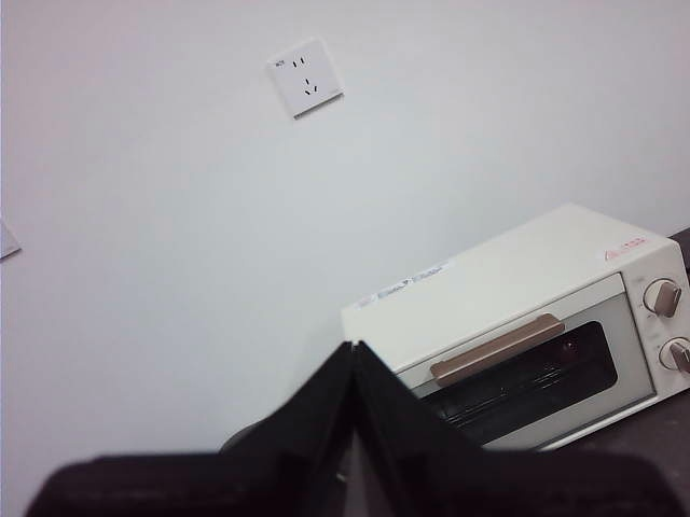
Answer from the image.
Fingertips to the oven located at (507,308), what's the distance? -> Distance is 417 millimetres.
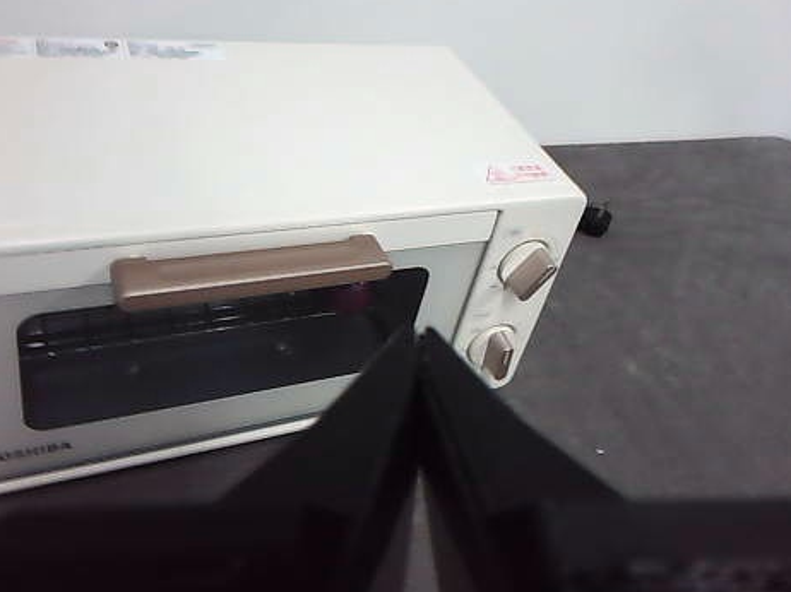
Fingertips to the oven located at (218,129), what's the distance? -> Distance is 356 millimetres.
